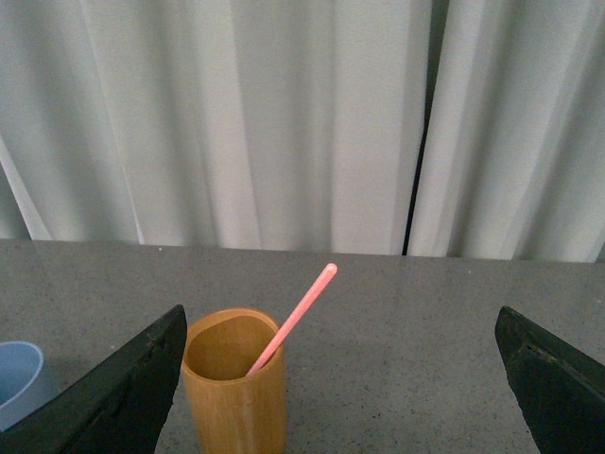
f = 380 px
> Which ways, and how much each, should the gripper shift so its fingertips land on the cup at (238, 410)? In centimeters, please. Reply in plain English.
The gripper-frame move from the fingertips to the cup at (238, 410) is 5.5 centimetres to the left, 17.7 centimetres down and 9.3 centimetres forward.
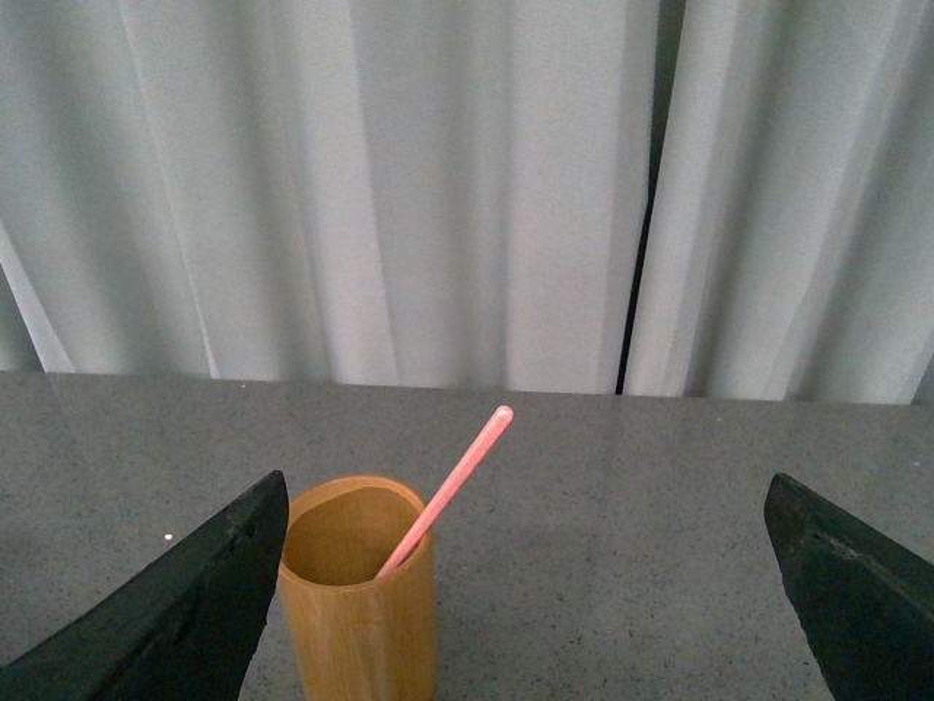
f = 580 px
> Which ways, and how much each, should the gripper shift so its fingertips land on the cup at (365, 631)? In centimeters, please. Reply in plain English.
The gripper-frame move from the fingertips to the cup at (365, 631) is 5.7 centimetres to the left, 17.9 centimetres down and 9.6 centimetres forward.
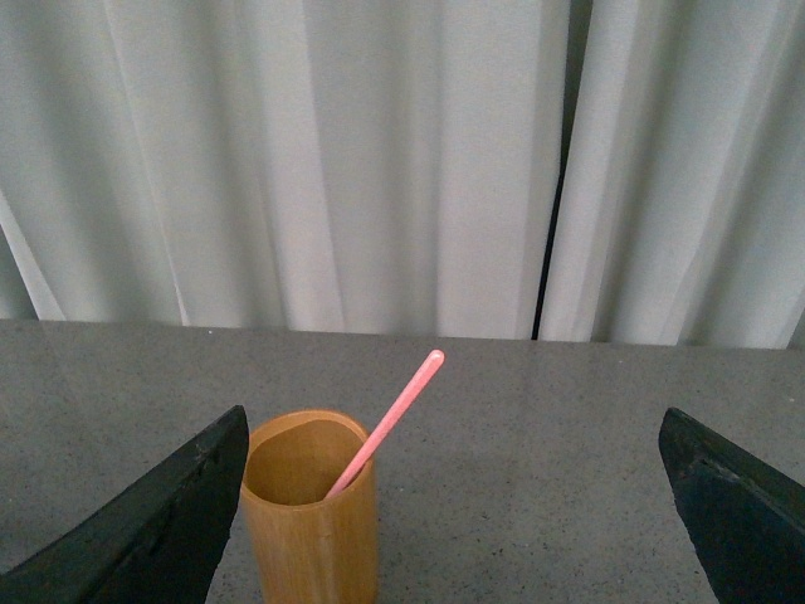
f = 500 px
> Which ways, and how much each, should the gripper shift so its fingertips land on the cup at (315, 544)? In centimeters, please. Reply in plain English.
The gripper-frame move from the fingertips to the cup at (315, 544) is 5.7 centimetres to the left, 17.8 centimetres down and 9.5 centimetres forward.
